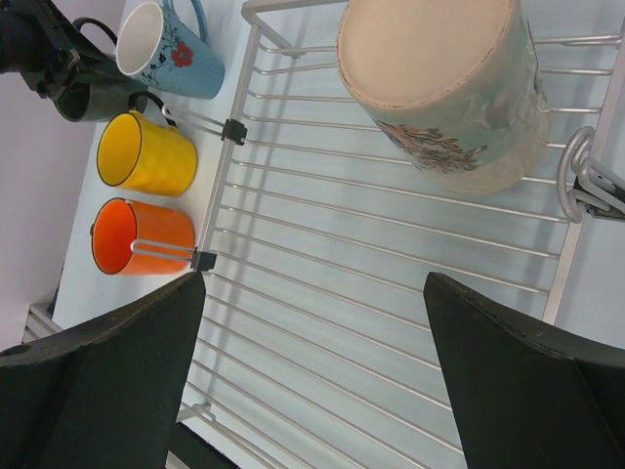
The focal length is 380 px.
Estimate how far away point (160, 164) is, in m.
0.438
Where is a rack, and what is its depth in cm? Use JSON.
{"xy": [315, 373], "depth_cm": 36.5}
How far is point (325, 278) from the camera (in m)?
0.373
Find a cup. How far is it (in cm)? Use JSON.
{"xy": [161, 54], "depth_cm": 39.3}
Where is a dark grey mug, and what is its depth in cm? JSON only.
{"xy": [99, 102], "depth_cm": 45.2}
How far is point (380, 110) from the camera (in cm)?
16.1
